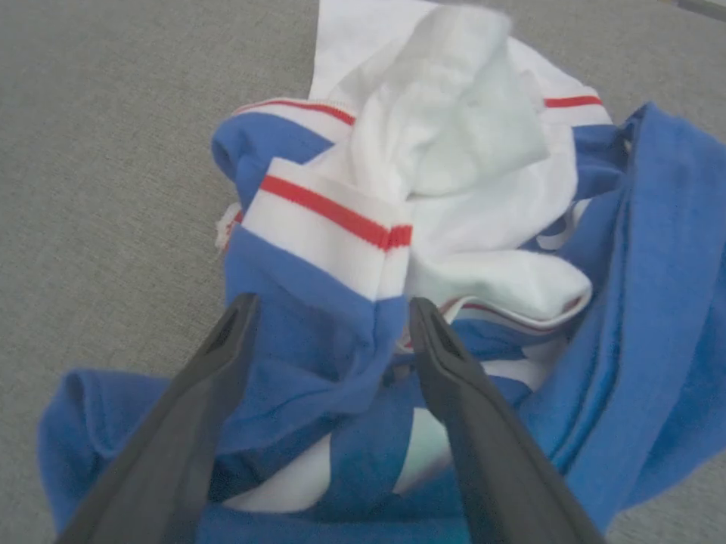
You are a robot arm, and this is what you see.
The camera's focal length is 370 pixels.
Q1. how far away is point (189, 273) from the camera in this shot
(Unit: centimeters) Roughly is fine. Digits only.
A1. 14

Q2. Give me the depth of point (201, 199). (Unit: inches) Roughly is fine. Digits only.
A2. 6

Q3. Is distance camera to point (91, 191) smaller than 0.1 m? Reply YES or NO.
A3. NO.

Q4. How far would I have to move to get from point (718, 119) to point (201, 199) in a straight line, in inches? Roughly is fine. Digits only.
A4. 10

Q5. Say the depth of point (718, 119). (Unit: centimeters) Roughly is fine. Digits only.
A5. 19

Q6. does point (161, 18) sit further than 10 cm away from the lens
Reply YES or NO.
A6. YES.

